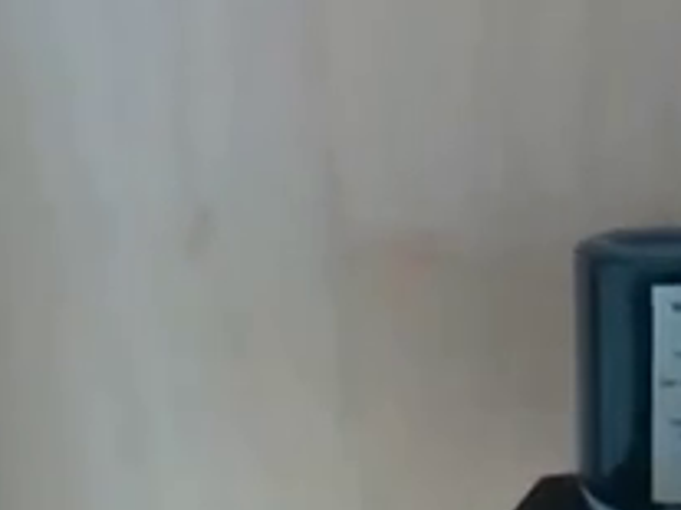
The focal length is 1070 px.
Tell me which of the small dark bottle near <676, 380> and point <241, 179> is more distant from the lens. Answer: Point <241, 179>
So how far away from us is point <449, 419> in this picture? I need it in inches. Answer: 4.4 inches
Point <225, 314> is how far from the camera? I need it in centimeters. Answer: 12.4 centimeters
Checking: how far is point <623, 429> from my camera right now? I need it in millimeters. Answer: 83 millimeters
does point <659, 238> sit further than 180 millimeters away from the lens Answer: No
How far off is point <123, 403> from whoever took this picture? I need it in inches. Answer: 5.2 inches
